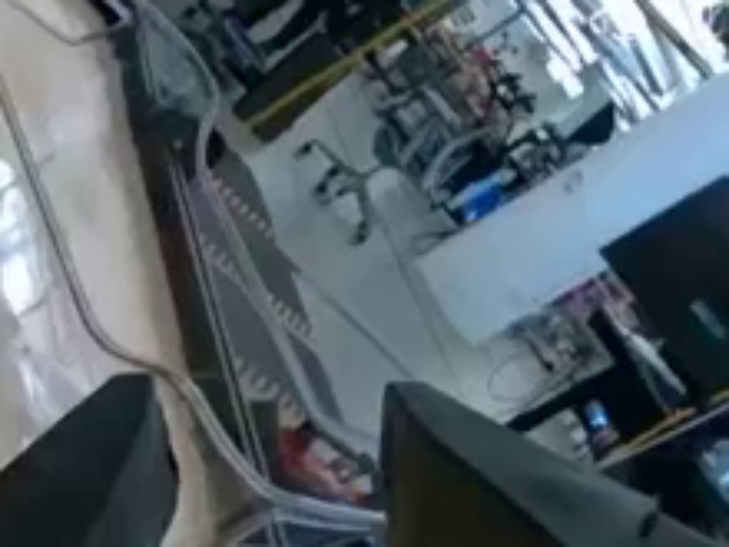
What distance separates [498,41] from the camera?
15.256ft

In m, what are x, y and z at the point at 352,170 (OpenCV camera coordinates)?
(-0.065, -0.439, 4.611)

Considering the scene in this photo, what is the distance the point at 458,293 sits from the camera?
179.41 inches

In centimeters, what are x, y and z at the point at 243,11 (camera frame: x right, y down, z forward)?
(-51.0, -109.2, 441.0)

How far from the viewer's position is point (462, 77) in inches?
181.81

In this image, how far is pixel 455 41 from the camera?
4644mm

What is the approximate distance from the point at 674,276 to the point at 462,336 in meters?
1.404

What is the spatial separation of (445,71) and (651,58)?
0.837 metres

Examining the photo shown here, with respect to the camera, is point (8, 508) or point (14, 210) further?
point (14, 210)

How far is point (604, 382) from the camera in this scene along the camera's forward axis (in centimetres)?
329.9

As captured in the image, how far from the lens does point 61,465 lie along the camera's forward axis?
0.080 m

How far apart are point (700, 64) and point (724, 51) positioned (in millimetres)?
100

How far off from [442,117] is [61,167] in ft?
13.479

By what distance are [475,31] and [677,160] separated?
0.974 m

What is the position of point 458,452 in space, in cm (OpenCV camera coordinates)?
(0.7, 1.5, 9.1)

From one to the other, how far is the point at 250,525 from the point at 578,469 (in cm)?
27.9

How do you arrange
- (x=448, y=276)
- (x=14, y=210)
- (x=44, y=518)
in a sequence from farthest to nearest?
(x=448, y=276), (x=14, y=210), (x=44, y=518)

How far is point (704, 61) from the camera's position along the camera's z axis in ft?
15.289

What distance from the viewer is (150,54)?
78.3 cm

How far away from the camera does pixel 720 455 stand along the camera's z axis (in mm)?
3044

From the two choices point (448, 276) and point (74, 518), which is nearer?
point (74, 518)

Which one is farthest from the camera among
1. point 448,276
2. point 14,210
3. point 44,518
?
point 448,276
